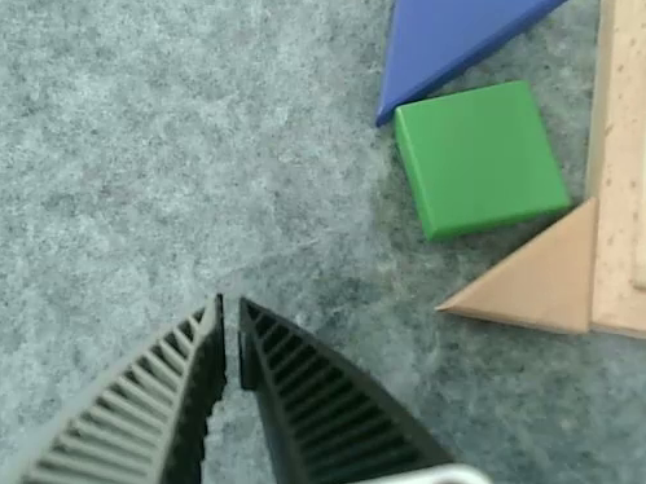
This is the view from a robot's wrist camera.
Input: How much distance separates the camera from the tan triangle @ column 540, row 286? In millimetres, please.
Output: 143 millimetres.
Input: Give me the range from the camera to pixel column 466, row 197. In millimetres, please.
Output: 146 millimetres.
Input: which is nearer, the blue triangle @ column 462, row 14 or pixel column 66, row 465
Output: Pixel column 66, row 465.
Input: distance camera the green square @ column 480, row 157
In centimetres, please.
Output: 15 centimetres.
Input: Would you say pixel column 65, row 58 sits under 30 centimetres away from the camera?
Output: Yes.
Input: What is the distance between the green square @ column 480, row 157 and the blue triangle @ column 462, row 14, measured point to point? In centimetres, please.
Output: 4 centimetres.
